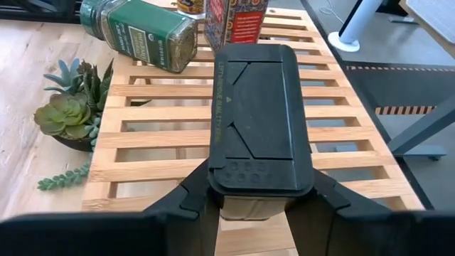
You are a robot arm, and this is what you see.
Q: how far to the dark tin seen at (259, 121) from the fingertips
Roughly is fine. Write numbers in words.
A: four centimetres
